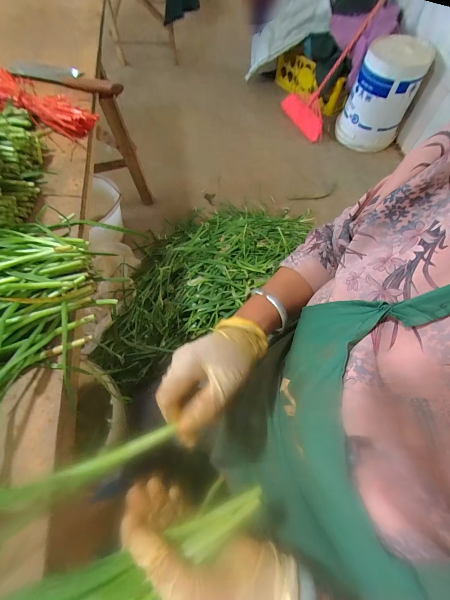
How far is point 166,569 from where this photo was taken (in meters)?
0.199

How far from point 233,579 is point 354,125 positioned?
1.736 metres

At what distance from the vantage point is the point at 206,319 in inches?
27.02

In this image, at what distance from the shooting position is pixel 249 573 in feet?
0.680

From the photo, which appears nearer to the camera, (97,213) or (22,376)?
(22,376)

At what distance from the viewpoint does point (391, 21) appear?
51.27 inches

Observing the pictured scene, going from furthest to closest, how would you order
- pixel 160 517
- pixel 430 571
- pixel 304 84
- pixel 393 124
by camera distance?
pixel 304 84 → pixel 393 124 → pixel 160 517 → pixel 430 571

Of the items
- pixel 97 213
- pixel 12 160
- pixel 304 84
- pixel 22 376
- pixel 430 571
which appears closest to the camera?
pixel 430 571

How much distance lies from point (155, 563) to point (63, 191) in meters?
0.490

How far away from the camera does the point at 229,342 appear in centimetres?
27.2

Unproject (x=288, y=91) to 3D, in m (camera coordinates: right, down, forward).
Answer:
(0.412, -1.359, 1.715)

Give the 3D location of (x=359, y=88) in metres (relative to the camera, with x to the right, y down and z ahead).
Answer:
(0.651, -1.025, 1.276)

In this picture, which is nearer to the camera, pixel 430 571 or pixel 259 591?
pixel 430 571

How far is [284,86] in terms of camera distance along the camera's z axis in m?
1.740

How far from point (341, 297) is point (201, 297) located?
487 millimetres

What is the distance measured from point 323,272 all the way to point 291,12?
5.897ft

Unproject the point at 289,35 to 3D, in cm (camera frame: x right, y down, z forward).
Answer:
(36.2, -147.3, 146.8)

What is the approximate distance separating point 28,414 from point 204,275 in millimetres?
508

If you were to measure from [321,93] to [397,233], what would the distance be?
1689 millimetres

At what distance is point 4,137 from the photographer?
15.48 inches

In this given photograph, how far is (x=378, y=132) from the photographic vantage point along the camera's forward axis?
136.5 cm

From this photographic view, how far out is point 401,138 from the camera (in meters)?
1.429

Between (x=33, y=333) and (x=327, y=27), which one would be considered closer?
(x=33, y=333)
